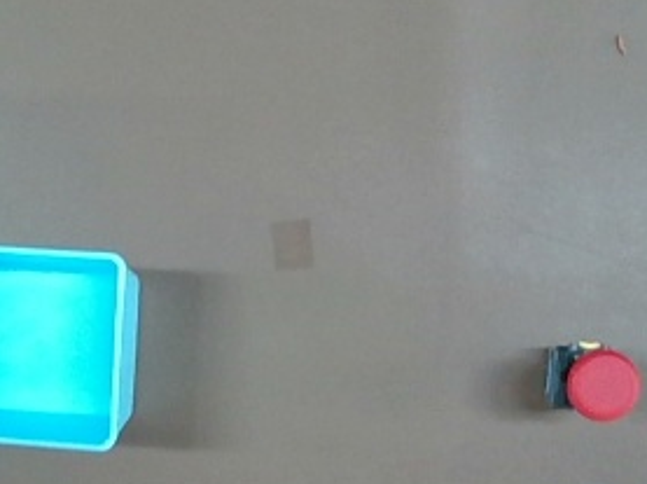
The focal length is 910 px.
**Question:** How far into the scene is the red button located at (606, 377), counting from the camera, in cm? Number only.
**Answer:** 47.7

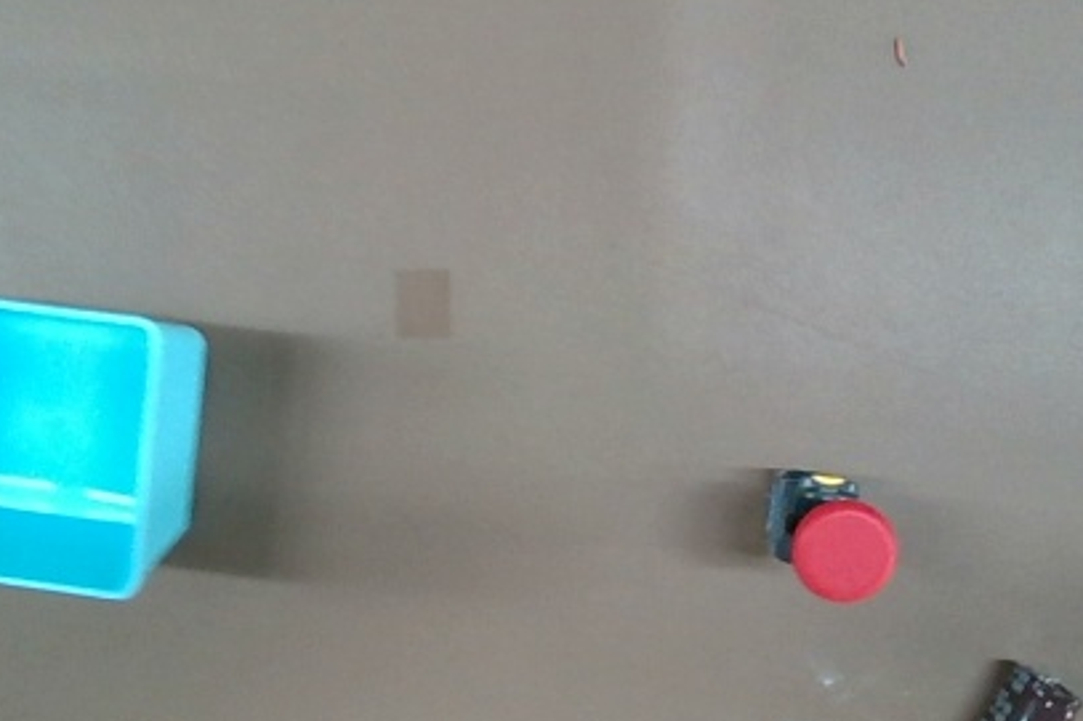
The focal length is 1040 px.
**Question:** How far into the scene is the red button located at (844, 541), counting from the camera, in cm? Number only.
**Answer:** 37.4

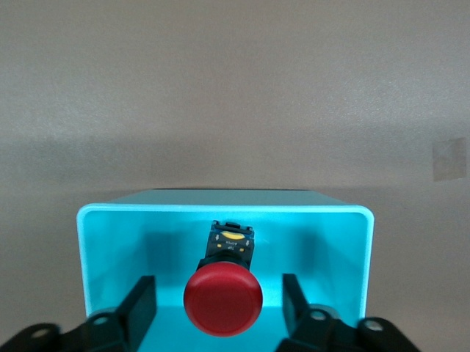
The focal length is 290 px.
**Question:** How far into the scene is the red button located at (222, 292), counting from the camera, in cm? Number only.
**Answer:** 13.1

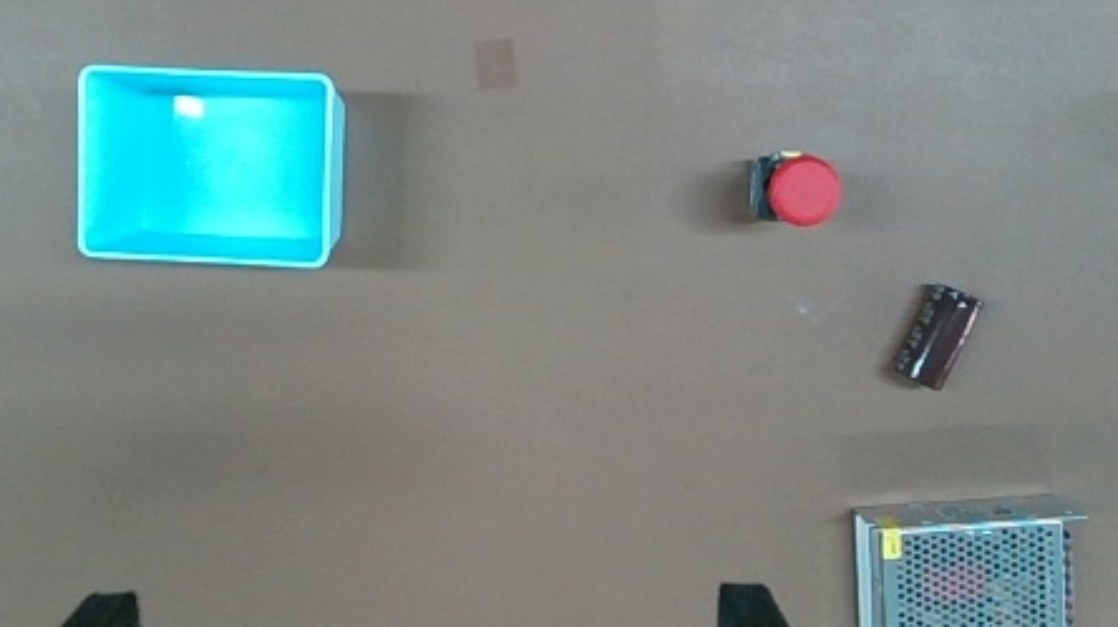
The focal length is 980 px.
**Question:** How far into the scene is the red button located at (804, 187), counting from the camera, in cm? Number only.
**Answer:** 52.4

